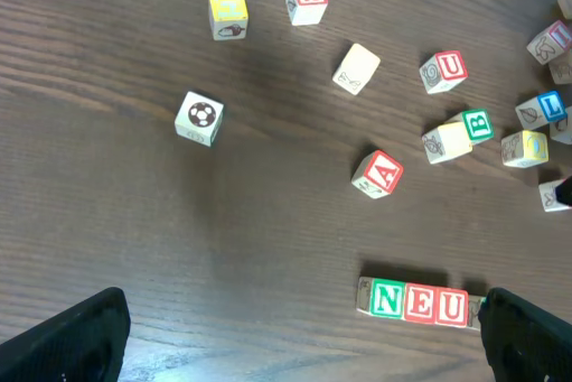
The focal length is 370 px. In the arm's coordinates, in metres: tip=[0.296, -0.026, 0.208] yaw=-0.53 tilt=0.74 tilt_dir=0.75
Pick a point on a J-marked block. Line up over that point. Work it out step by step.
J-marked block: at (227, 5)
Going straight down, the gripper lands at: (233, 282)
Gap right in the image ≈ -0.021 m
Gap up in the image ≈ 0.230 m
Image right, in the arm's axes = (cos(yaw), sin(yaw)) = (cos(-0.53), sin(-0.53)) = (0.863, -0.506)
Image up, in the arm's axes = (-sin(yaw), cos(yaw)) = (0.506, 0.863)
Move = gap right × image right + gap up × image up = -0.021 × (0.863, -0.506) + 0.230 × (0.506, 0.863) = (0.098, 0.209) m
Target = tip + move = (0.296, -0.026) + (0.098, 0.209) = (0.394, 0.183) m
Length of the move = √(0.098² + 0.209²) = 0.231 m
Lined up already (within 0.02 m)? 0.231 ≥ 0.02, so no
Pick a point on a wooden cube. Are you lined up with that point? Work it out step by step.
Wooden cube: at (352, 75)
Going straight down, the gripper lands at: (233, 282)
Gap right in the image ≈ 0.096 m
Gap up in the image ≈ 0.186 m
Image right, in the arm's axes = (cos(yaw), sin(yaw)) = (cos(-0.53), sin(-0.53)) = (0.863, -0.506)
Image up, in the arm's axes = (-sin(yaw), cos(yaw)) = (0.506, 0.863)
Move = gap right × image right + gap up × image up = 0.096 × (0.863, -0.506) + 0.186 × (0.506, 0.863) = (0.177, 0.112) m
Target = tip + move = (0.296, -0.026) + (0.177, 0.112) = (0.473, 0.086) m
Length of the move = √(0.177² + 0.112²) = 0.209 m
Lined up (within 0.02 m)? 0.209 ≥ 0.02, so no
